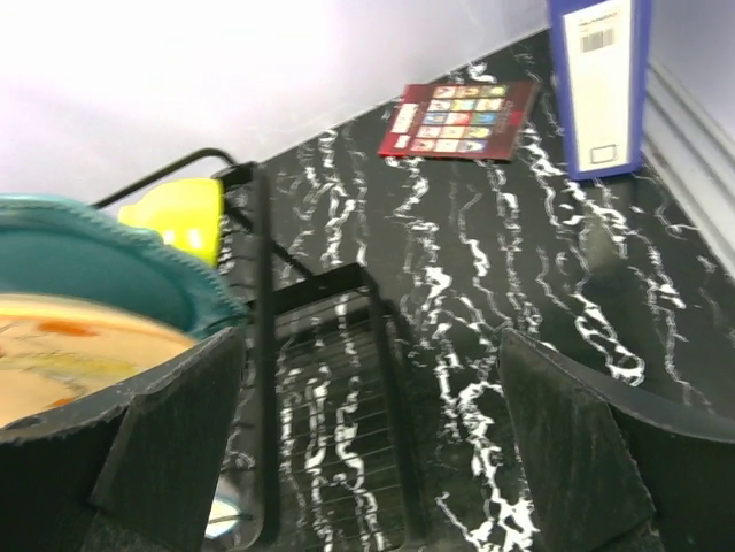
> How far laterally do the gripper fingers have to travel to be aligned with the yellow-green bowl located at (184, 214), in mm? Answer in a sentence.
Lining my fingers up with the yellow-green bowl located at (184, 214) takes a sideways move of 126 mm to the left.
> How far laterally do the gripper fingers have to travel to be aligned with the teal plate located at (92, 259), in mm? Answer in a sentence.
Lining my fingers up with the teal plate located at (92, 259) takes a sideways move of 147 mm to the left.
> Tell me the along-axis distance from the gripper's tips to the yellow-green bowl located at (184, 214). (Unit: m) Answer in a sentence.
To be level with the yellow-green bowl located at (184, 214), the gripper must still advance 0.151 m.
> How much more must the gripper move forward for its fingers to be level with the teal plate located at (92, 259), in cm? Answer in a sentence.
To be level with the teal plate located at (92, 259), the gripper must still advance 8.2 cm.
